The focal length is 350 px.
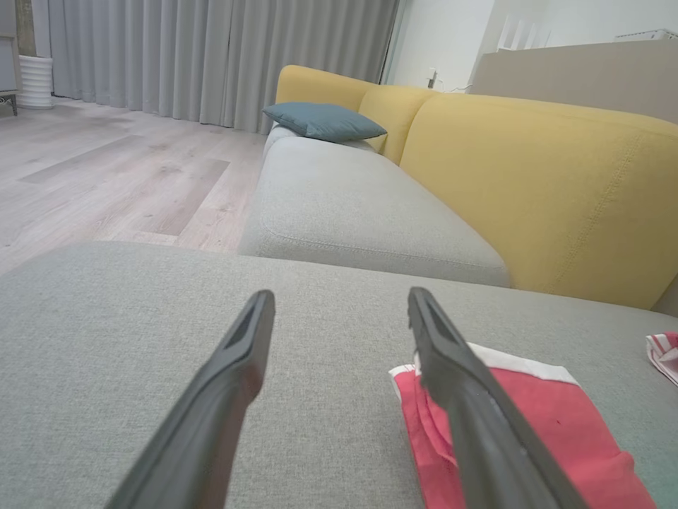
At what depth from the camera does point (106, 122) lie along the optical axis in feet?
8.497

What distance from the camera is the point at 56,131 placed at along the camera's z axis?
6.913 feet

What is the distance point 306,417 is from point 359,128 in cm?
165.4

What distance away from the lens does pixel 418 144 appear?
57.82 inches

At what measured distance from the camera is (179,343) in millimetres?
280

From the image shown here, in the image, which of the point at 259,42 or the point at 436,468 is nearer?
the point at 436,468

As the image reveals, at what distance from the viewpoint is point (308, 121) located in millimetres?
1607

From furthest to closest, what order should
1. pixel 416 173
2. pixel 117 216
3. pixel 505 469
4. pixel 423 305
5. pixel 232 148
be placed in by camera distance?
1. pixel 232 148
2. pixel 416 173
3. pixel 117 216
4. pixel 423 305
5. pixel 505 469

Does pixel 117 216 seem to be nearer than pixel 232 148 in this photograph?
Yes

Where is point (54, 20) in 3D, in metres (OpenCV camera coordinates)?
(-2.445, -2.010, 2.899)

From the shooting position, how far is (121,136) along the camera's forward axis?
2315 mm

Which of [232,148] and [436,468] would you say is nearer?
[436,468]

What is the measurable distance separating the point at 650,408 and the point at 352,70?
11.967 feet

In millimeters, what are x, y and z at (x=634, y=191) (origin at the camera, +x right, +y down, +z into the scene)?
(527, -113, 604)

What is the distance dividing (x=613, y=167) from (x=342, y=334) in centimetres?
61.3

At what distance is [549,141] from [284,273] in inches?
26.89

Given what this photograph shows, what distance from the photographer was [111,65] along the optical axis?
10.166 ft

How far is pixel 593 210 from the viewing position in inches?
24.99

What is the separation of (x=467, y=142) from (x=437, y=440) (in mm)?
1065

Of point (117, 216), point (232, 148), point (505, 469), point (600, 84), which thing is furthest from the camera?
point (232, 148)

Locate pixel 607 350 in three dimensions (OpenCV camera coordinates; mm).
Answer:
(321, 115, 400)

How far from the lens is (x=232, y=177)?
2.011 meters

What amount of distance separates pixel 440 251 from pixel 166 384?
0.572 metres
